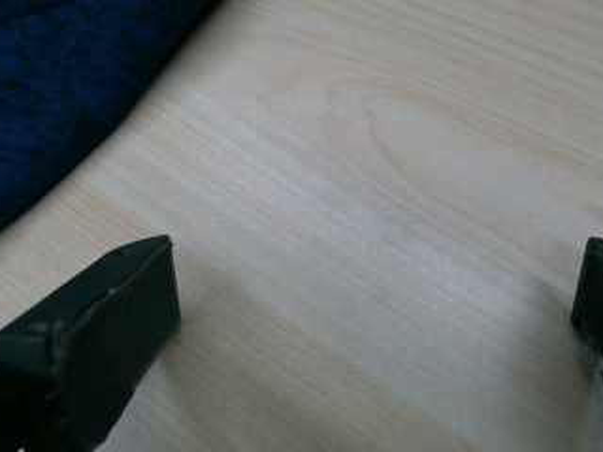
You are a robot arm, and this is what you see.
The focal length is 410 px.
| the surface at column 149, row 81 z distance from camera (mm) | 145 |
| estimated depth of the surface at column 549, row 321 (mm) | 96 |
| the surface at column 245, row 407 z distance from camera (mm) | 99 |
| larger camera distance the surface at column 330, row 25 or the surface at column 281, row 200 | surface at column 330, row 25 |
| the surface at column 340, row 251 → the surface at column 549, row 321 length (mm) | 56 |
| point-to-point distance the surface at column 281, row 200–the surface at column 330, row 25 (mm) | 72 |
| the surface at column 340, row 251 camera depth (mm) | 111 |
